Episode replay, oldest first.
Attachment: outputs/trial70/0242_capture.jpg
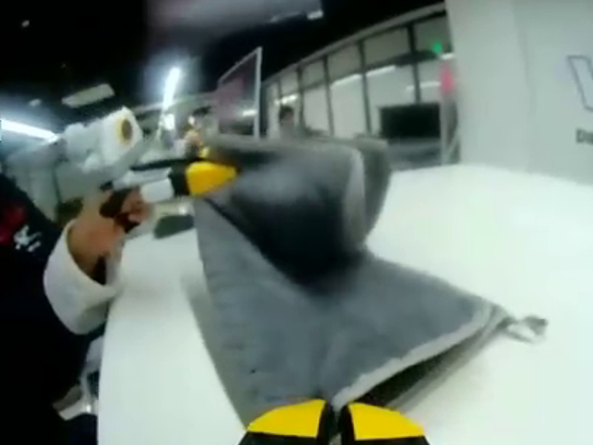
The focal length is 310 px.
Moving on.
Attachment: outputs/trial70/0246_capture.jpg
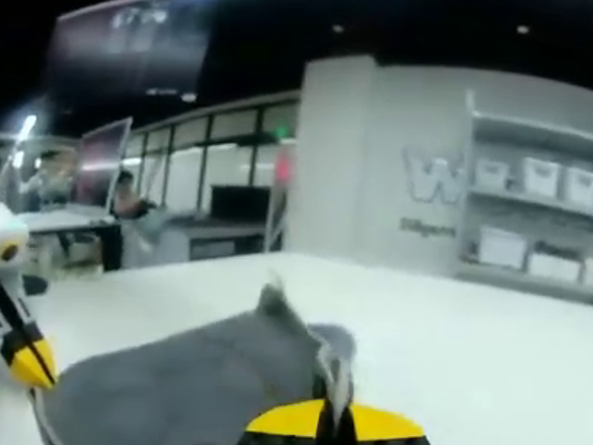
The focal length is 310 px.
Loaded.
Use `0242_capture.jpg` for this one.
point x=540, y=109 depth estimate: 1.88 metres
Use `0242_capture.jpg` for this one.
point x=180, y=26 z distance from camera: 0.74 metres
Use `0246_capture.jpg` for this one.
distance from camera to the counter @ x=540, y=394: 0.25 metres
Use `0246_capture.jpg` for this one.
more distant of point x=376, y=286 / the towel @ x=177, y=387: Point x=376, y=286
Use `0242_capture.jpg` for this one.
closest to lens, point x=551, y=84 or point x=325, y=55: Point x=551, y=84
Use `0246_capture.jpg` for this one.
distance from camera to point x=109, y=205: 0.63 metres
